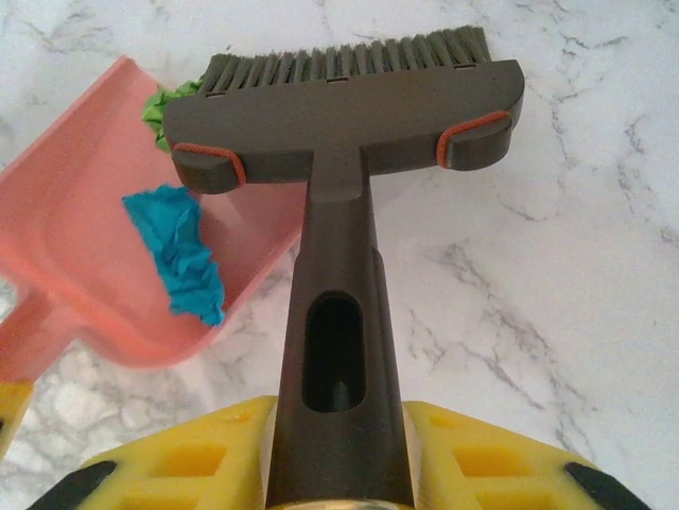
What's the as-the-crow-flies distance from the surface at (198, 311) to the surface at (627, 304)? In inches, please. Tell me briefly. Around 7.8 inches.
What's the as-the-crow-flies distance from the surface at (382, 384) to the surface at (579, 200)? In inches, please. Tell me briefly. Around 6.6 inches.
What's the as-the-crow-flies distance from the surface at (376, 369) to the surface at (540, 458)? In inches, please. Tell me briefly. Around 1.3 inches.
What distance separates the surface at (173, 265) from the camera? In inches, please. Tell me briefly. About 7.8 inches from the camera.
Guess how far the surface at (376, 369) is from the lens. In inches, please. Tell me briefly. Depth: 3.3 inches.
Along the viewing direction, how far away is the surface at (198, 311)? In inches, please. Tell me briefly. 7.7 inches from the camera.
